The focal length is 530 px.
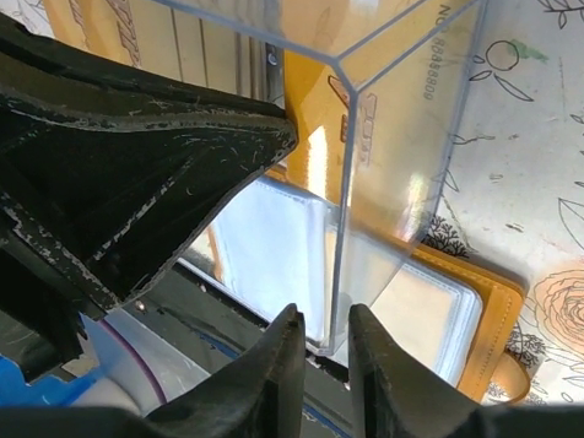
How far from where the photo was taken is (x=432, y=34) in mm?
128

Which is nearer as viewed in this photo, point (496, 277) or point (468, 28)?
point (468, 28)

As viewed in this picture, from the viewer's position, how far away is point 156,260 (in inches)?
6.59

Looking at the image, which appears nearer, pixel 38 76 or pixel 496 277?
pixel 38 76

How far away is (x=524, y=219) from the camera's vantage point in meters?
0.158

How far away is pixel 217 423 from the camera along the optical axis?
6.8 centimetres

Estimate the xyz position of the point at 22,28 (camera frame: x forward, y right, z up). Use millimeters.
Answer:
(139, -67, 47)

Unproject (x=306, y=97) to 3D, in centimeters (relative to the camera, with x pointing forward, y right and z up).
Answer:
(17.4, 0.5, 3.9)

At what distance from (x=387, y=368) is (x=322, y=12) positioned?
94 mm

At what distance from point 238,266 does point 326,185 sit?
0.097m

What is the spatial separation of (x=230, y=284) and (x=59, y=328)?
0.502 ft

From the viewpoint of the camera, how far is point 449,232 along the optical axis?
7.11 inches

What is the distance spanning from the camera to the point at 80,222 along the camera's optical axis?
0.150 m

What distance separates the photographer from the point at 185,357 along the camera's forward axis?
0.452 m

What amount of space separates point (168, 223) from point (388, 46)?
8.6cm

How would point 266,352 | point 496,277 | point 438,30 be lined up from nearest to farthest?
point 266,352, point 438,30, point 496,277

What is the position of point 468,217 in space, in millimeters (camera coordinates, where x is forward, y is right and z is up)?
(172, 58, 0)

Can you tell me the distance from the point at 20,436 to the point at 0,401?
0.802 meters

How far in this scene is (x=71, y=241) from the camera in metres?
0.143

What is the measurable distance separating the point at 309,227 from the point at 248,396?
139mm

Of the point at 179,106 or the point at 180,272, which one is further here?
the point at 180,272

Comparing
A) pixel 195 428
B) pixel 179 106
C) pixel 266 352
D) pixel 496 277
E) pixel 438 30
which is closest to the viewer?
pixel 195 428

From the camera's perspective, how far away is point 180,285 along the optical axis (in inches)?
14.35
